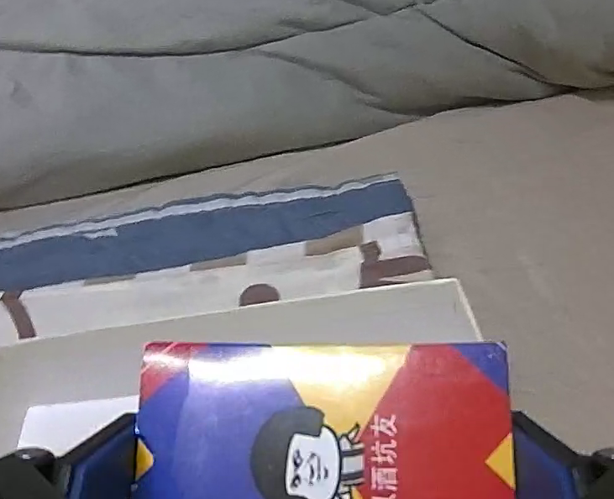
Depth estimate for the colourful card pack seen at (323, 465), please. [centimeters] Its depth is about 11.8 cm.
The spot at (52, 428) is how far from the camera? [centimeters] 33.2 cm.
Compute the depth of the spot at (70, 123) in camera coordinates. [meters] Approximately 0.530 m.
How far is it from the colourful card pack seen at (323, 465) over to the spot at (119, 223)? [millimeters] Looks like 401 mm.
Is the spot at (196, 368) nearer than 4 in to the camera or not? nope
